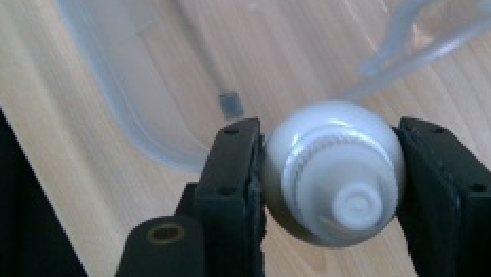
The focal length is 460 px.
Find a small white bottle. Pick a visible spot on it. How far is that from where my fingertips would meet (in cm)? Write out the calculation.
Where the fingertips would meet: at (327, 149), depth ≈ 11.2 cm
Small white bottle: at (333, 157), depth ≈ 8.3 cm
Ahead = object depth − fingertip depth = 8.3 − 11.2 = -2.9 cm
Right of the fingertips ≈ -0.1 cm
Down from the fingertips ≈ 0.0 cm
Total distance = √(ahead² + right² + down²) = √((-2.9)² + (-0.1)² + 0.0²) = 2.9 cm
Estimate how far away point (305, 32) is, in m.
0.27
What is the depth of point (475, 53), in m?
0.27
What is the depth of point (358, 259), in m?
0.26
